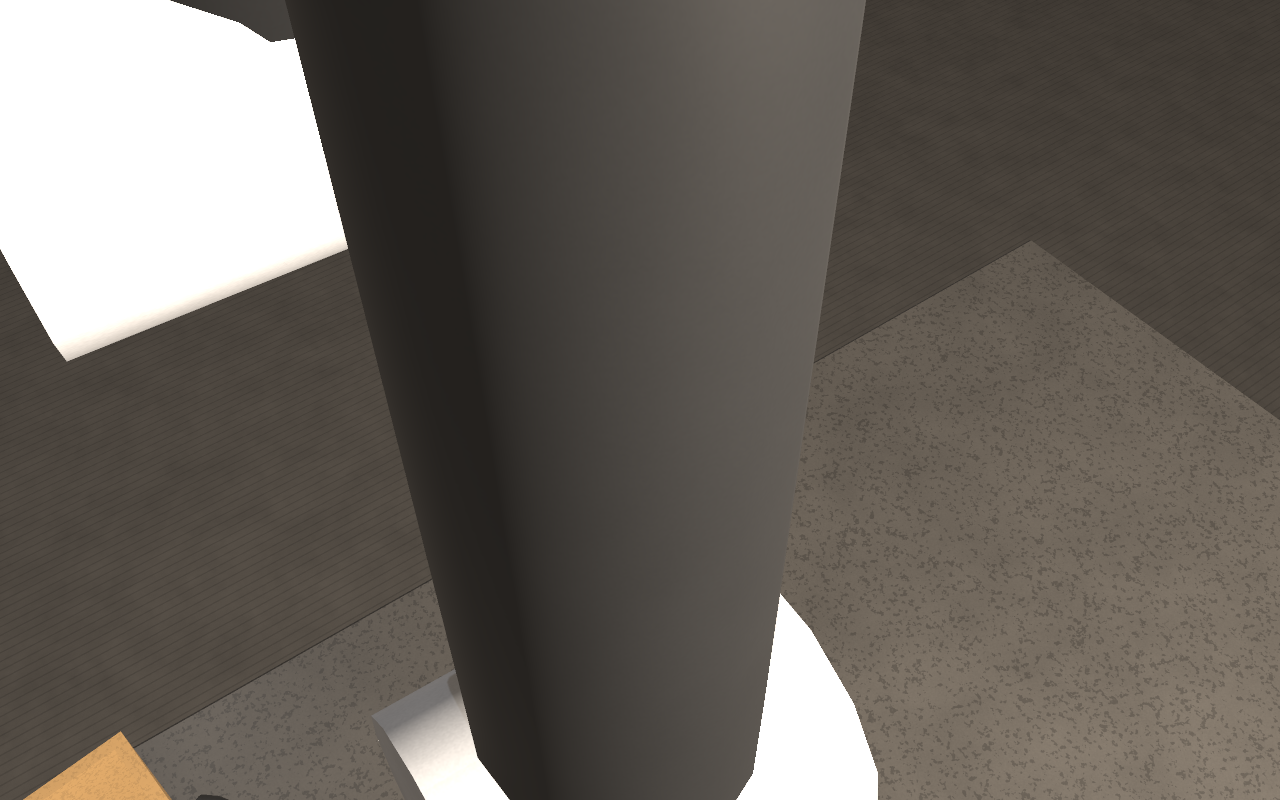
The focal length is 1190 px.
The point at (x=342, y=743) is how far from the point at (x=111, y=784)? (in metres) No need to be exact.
0.10
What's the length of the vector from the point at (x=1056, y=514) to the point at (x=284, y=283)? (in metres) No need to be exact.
1.54
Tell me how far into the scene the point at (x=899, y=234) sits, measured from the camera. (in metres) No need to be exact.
1.96
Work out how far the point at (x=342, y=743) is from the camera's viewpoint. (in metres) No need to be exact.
0.49
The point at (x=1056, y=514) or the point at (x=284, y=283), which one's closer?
point at (x=1056, y=514)
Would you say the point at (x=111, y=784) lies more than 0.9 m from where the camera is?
no
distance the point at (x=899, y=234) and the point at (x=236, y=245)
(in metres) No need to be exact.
1.88
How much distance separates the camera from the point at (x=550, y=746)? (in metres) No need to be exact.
0.21
